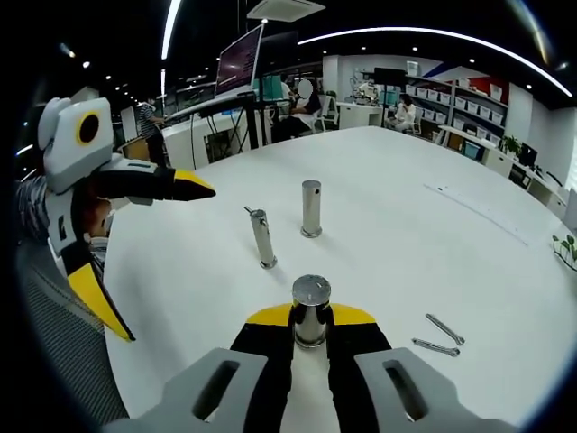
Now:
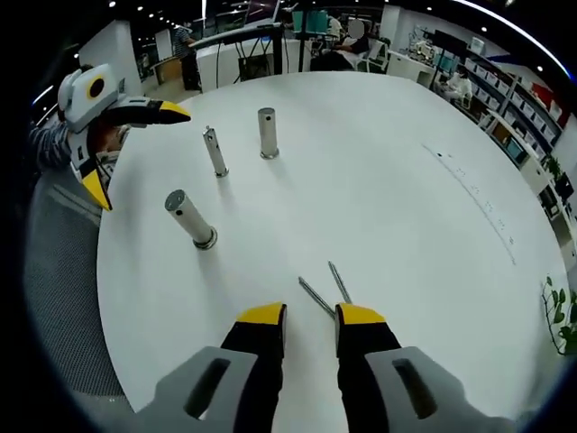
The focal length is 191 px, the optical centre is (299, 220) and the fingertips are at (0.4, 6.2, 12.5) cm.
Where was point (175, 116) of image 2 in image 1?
[194, 190]
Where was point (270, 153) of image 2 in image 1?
[313, 231]
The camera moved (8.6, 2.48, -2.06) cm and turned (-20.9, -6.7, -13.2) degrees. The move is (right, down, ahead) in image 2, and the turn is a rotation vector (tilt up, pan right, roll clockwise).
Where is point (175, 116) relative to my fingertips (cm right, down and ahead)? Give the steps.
In image 1: (194, 190)
Lens distortion: too large to triangulate
Estimated depth ~ 17.7 cm
Right of the camera ~ -15.7 cm
Down from the camera ~ -13.1 cm
Offset = (right, down, depth) - fingertips = (-15.7, -13.1, 17.7) - (0.4, 6.2, 12.5) = (-16.1, -19.3, 5.2) cm
Between the fingers? no
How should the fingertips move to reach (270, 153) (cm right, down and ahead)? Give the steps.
In image 1: (313, 231)
Lens distortion: small
Corrected for the turn = (313, 231) rotated by (20.9, 6.7, 13.2) degrees = (342, 165)
Parallax in x = 342 - 270 = 72 px
Pixels from centre = 342 - 299 = 43 px
Depth = (focal length * move right - pixels from centre * move ahead) / parallax = (191 * 8.6 - 43 * (-2.06)) / 72 = (1642.6 - (-88.58)) / 72 = 1731.18 / 72 = 24.0 cm
Right of the camera ~ -3.9 cm
Down from the camera ~ -8.8 cm
Offset = (right, down, depth) - fingertips = (-3.9, -8.8, 24.0) - (0.4, 6.2, 12.5) = (-4.3, -15.0, 11.5) cm
Between the fingers? no
